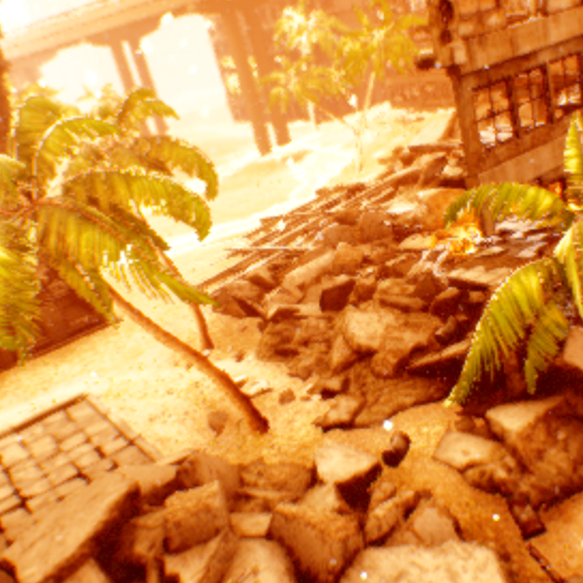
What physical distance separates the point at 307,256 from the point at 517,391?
16.2m

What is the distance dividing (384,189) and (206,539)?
31.7m

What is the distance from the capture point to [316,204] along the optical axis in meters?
46.7

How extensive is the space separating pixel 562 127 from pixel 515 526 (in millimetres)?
9875

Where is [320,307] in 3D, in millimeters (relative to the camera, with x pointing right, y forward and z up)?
(1240, 26018, -527)

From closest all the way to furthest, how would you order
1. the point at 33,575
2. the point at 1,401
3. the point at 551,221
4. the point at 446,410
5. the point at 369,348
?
the point at 551,221, the point at 33,575, the point at 446,410, the point at 369,348, the point at 1,401

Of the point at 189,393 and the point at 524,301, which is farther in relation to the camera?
the point at 189,393

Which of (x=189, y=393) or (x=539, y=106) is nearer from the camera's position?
(x=189, y=393)

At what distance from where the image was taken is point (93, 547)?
1521cm

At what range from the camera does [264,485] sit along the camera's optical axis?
1802cm

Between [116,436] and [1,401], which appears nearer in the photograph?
[116,436]

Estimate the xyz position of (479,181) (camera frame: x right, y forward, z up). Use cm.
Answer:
(441, 1540, 259)

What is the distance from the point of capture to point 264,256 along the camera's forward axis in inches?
1507

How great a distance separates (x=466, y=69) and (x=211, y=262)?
92.4ft

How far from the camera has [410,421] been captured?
64.1 feet

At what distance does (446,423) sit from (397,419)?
1.45 meters

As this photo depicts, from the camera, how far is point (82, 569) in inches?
590

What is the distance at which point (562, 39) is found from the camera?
52.8ft

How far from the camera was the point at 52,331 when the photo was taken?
3416cm

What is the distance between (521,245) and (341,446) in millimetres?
7570

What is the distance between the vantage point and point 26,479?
73.8 feet

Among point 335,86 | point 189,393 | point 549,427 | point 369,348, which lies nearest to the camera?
point 549,427

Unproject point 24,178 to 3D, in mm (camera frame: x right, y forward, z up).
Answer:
(-6642, 18153, 2932)
